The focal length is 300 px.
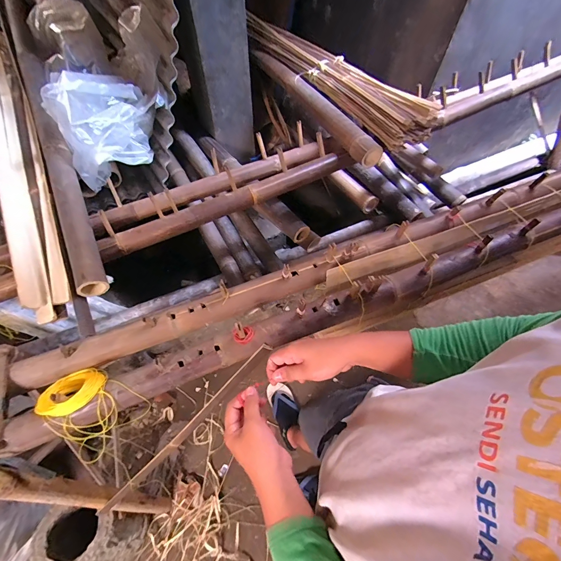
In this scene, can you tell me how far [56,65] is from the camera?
102.1 cm

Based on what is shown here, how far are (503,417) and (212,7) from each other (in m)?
1.323

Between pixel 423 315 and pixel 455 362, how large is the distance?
1.369m

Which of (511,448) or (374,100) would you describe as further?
(374,100)

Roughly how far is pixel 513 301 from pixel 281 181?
1.656 meters

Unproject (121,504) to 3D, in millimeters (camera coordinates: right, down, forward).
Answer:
(-493, 696, 929)

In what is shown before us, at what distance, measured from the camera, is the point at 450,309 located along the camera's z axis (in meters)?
1.701

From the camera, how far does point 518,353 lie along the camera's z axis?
24.0 centimetres

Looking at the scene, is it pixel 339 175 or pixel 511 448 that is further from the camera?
pixel 339 175

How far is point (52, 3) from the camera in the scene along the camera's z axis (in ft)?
3.457

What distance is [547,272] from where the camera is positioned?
1.811 m

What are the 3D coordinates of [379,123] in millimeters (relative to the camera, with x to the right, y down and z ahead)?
(303, -480, 914)

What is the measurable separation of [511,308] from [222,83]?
1.906 meters

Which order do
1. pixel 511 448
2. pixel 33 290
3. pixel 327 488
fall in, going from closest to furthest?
1. pixel 511 448
2. pixel 327 488
3. pixel 33 290

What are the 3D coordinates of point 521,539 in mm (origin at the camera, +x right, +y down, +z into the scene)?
(138, 148, 171)

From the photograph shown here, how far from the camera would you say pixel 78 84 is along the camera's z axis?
2.638 ft

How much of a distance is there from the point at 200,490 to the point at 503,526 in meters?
1.361

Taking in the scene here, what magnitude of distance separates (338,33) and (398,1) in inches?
17.30

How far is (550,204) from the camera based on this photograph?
0.859 m

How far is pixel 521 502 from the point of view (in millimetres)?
179

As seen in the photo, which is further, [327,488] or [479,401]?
[327,488]

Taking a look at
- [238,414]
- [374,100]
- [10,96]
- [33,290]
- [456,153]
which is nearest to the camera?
[238,414]

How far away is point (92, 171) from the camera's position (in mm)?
904
